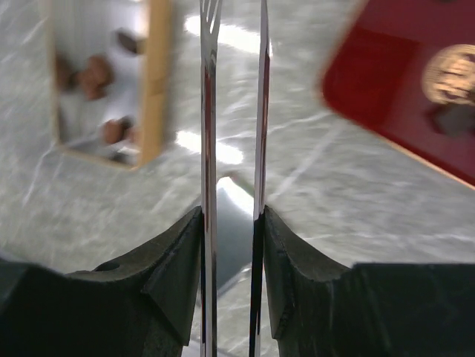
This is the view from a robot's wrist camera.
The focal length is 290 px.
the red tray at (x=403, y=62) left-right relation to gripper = Right
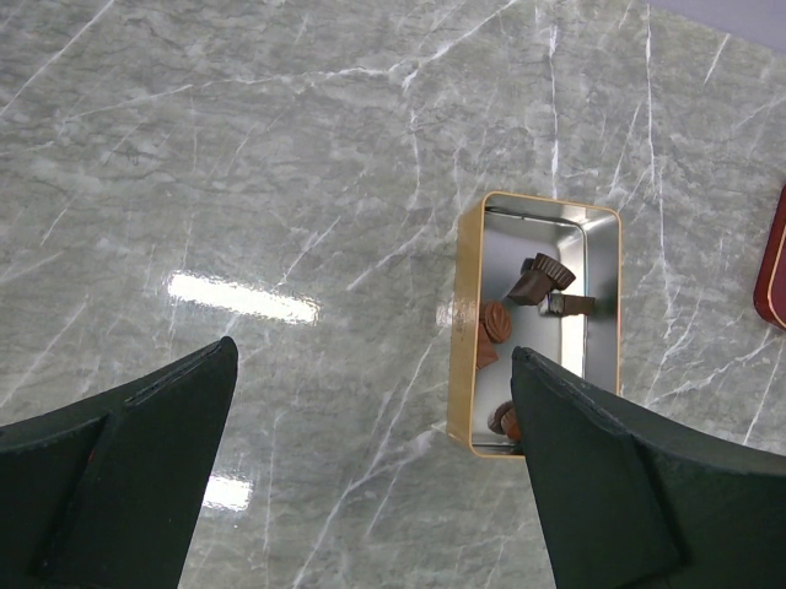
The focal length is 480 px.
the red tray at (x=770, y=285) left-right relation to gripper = Right
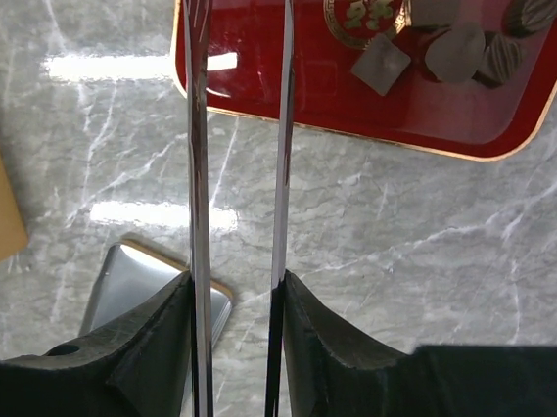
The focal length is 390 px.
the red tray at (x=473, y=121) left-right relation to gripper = Right
